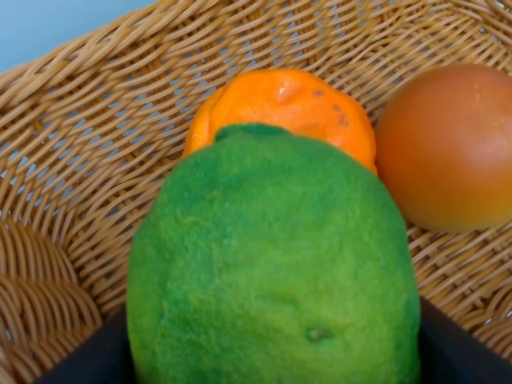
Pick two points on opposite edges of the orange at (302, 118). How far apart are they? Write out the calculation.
Real span ≈ 6.7 cm
Opposite edges: (200, 109), (370, 125)
Span in pixels = √((370 - 200)² + (125 - 109)²) = 171 px
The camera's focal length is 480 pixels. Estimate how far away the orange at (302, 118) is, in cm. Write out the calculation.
Distance from the camera = focal length · real span / span in pixels = 480 · 6.7 / 171 = 18.8 cm
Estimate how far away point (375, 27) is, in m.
0.254
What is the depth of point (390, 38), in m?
0.258
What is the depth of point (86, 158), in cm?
20.8
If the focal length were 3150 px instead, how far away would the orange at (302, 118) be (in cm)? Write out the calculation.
Distance from the camera = focal length · real span / span in pixels = 3150 · 6.7 / 171 = 123.4 cm
